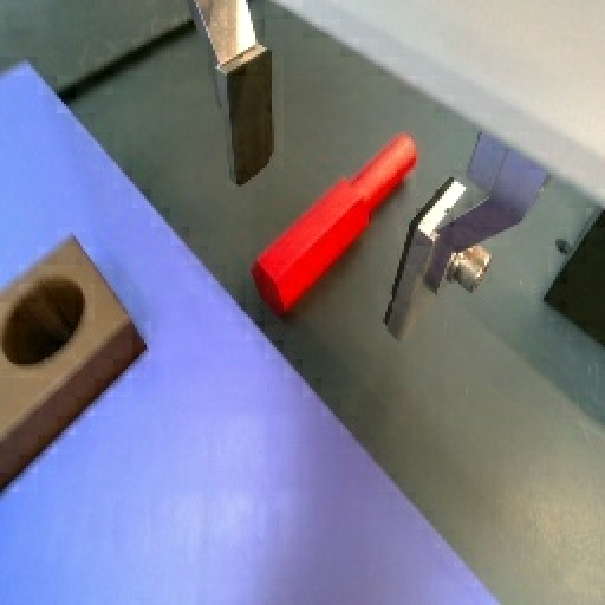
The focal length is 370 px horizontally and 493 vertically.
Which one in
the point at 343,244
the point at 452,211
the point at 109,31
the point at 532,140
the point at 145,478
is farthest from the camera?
the point at 109,31

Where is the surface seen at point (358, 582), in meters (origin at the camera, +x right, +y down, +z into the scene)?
(0.012, 0.041, 0.072)

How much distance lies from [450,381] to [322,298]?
60mm

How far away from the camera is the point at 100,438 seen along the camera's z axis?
8.6 cm

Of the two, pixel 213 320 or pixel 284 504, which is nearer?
pixel 284 504

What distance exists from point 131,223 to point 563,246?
0.198m

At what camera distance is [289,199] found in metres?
0.199

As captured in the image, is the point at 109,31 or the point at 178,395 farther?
the point at 109,31

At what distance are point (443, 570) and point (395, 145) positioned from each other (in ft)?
0.518

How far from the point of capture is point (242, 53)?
14.5cm

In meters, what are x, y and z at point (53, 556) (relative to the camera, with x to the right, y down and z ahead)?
(-0.050, 0.039, 0.075)

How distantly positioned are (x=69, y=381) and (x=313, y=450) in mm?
56

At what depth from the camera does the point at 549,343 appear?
0.516ft

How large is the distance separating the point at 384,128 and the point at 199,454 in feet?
0.630

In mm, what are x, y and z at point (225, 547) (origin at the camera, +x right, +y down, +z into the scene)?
(-14, 37, 75)

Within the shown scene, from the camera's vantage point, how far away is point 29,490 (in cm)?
8.1

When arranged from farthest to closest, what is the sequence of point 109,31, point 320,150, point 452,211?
point 109,31 > point 320,150 > point 452,211

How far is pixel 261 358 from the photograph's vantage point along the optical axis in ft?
0.311

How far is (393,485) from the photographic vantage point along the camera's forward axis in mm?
80

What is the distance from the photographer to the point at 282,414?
0.289 feet

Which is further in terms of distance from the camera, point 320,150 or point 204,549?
point 320,150

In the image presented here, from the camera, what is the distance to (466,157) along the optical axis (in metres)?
0.213

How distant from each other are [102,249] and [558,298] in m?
0.182
